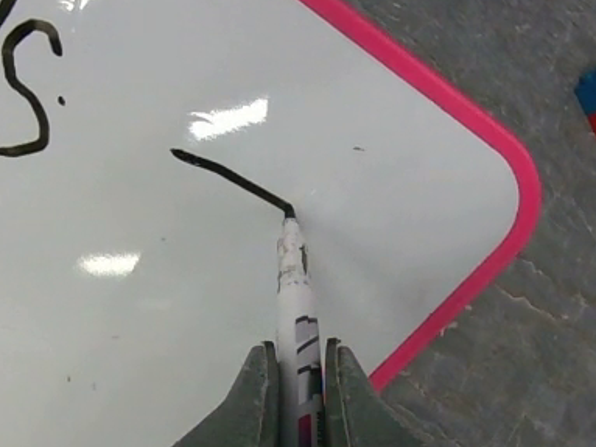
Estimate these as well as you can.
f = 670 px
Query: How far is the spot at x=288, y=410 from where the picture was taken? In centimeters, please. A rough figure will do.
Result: 10
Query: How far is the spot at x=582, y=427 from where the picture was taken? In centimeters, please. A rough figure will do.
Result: 41
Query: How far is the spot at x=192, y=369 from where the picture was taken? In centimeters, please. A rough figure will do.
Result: 21
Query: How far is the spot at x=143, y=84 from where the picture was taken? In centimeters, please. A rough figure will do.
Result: 18
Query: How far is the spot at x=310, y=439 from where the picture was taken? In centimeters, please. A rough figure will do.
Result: 9
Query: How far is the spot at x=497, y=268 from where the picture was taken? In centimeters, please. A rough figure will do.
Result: 19
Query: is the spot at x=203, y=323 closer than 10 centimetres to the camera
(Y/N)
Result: N
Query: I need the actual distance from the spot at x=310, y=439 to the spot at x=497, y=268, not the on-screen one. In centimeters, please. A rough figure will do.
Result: 11
